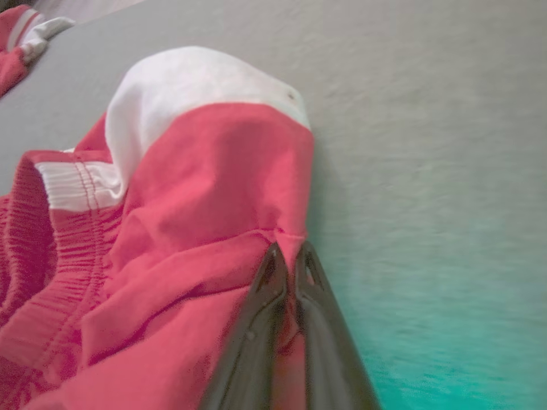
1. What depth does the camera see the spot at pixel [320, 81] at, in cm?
Looks like 14.7 cm.
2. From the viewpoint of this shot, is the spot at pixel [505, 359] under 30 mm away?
No.
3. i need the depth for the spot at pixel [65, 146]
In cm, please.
It's 21.7 cm away.
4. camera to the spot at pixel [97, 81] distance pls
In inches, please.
About 9.6 in from the camera.
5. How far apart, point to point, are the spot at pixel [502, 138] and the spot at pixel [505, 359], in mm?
Estimated: 78 mm.
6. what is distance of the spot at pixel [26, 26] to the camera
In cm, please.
The spot at pixel [26, 26] sits about 36.7 cm away.
